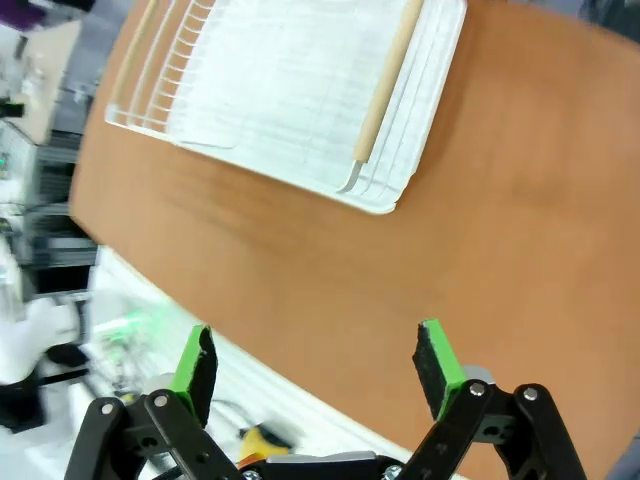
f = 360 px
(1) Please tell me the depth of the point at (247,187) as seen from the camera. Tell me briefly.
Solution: Roughly 20.2in from the viewpoint.
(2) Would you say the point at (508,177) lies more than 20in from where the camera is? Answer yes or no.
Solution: no
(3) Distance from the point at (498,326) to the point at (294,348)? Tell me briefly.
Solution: Around 10.3in.
